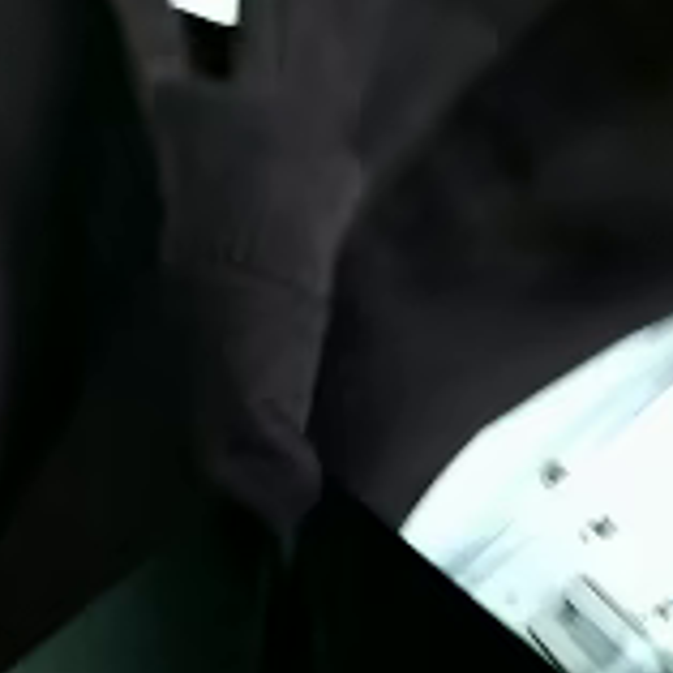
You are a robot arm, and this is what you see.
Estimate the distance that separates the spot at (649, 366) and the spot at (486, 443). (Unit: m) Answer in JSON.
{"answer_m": 0.072}
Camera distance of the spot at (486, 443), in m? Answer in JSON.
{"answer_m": 0.393}
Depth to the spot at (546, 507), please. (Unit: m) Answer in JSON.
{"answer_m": 0.416}
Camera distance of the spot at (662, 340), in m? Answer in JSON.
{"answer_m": 0.404}
